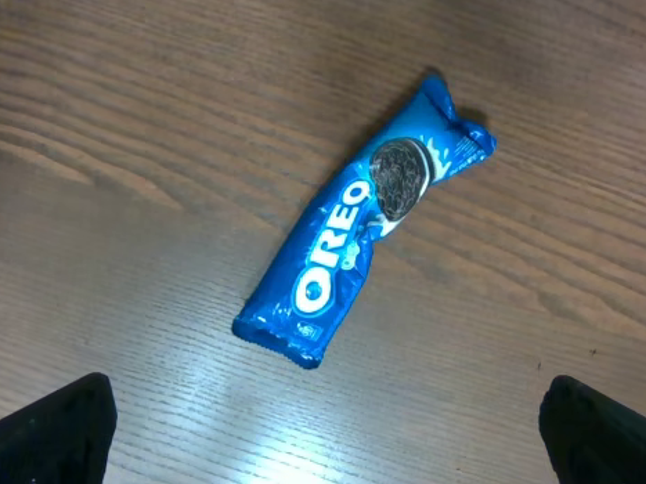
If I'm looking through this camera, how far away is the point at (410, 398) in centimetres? 30.2 centimetres.
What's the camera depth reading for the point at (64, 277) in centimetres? 29.5 centimetres.
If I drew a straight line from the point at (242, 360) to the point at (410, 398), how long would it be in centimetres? 11.6 centimetres.
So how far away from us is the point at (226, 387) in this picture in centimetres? 30.1 centimetres.
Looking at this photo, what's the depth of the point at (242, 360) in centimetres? 29.9 centimetres.
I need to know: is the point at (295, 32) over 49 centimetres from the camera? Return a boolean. False
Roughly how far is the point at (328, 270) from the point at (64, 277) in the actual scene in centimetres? 17.6 centimetres.
